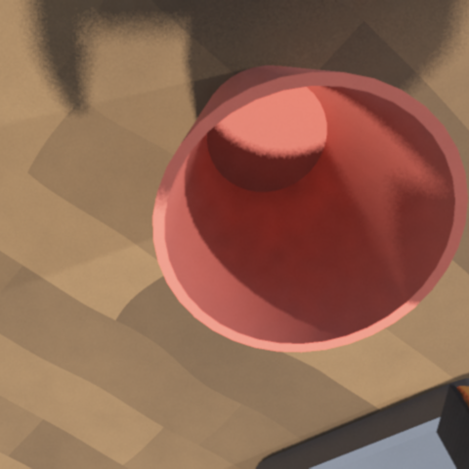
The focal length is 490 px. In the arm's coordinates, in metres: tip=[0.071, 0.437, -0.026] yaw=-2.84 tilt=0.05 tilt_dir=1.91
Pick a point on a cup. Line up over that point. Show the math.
Cup: at (309, 208)
Where the gripper would land: (198, 313)
Gap right in the image ≈ 0.044 m
Gap up in the image ≈ 0.003 m
Image right, in the arm's axes = (cos(yaw), sin(yaw)) = (cos(-2.84), sin(-2.84)) = (-0.955, -0.297)
Image up, in the arm's axes = (-sin(yaw), cos(yaw)) = (0.297, -0.955)
Move = gap right * image right + gap up * image up = 0.044 * (-0.955, -0.297) + 0.003 * (0.297, -0.955) = (-0.041, -0.016) m
New position = tip + move = (0.071, 0.437) + (-0.041, -0.016) = (0.030, 0.421) m
Distance to move = sqrt((-0.041)^2 + (-0.016)^2) = 0.044 m
Already lined up (within 0.02 m)? 0.044 >= 0.02, so no
